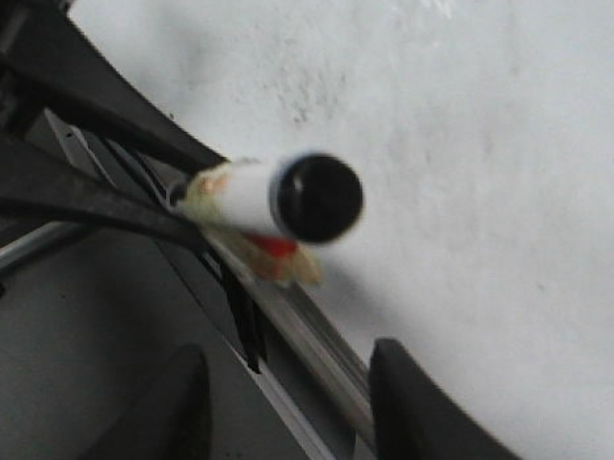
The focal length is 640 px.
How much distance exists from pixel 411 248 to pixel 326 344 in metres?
0.052

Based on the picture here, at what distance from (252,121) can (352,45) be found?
5.9 cm

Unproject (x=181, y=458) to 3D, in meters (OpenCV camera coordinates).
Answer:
(-0.018, 0.033, 0.094)

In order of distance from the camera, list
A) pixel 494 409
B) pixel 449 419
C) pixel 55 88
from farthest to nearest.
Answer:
pixel 494 409 → pixel 55 88 → pixel 449 419

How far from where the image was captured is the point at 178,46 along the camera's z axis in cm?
30.9

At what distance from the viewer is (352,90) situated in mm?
244

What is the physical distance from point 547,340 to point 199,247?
109mm

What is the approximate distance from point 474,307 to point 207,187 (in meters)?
0.106

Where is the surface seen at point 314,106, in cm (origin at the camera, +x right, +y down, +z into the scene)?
(0.3, -5.0, 25.7)

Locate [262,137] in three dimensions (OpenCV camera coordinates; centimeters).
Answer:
(-1.9, -4.0, 27.5)

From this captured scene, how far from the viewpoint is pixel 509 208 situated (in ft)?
0.677

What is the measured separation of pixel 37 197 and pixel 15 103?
0.103 ft

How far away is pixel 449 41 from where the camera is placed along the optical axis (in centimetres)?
21.7

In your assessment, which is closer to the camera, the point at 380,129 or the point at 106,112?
the point at 106,112

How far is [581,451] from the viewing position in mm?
195

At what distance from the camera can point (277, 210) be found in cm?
11.4

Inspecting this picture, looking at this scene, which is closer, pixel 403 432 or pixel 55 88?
pixel 403 432

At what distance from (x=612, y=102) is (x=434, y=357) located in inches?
3.92

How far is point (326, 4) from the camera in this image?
0.250 meters

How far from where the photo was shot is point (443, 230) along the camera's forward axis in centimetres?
22.2

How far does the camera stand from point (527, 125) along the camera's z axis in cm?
20.2

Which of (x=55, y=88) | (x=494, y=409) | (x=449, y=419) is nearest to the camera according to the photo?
(x=449, y=419)

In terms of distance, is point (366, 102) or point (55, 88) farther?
point (366, 102)
